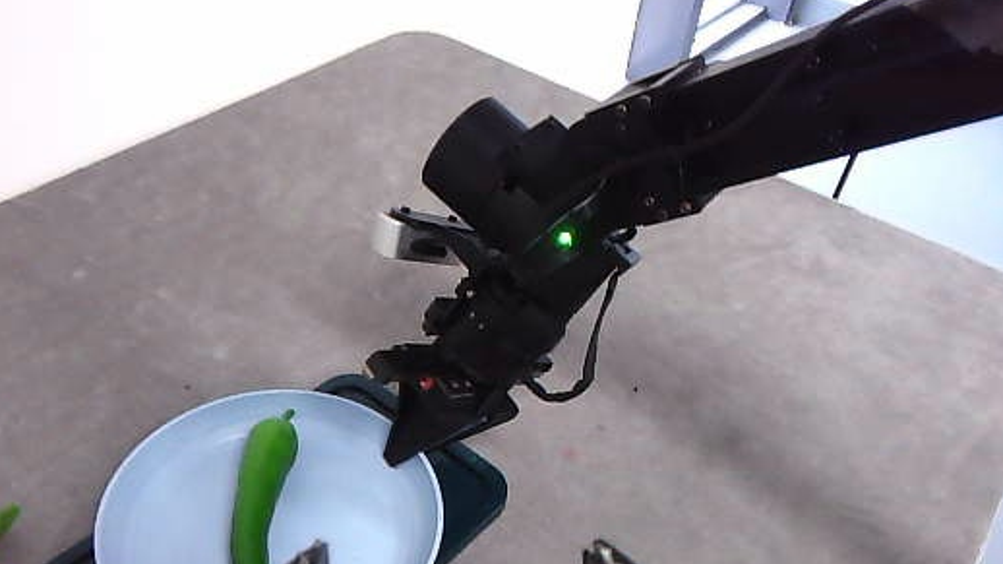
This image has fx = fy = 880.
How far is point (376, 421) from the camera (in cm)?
57.9
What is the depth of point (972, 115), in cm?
31.8
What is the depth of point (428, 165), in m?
0.439
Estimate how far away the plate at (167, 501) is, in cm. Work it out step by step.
Physical span ~ 20.0 cm
Opposite edges: (98, 512), (440, 528)
Span in the image = sqrt((440 - 98)**2 + (528 - 512)**2) = 342 px
Distance = focal length * physical span / span in the image = 880 * 20.0 / 342 = 51.5 cm
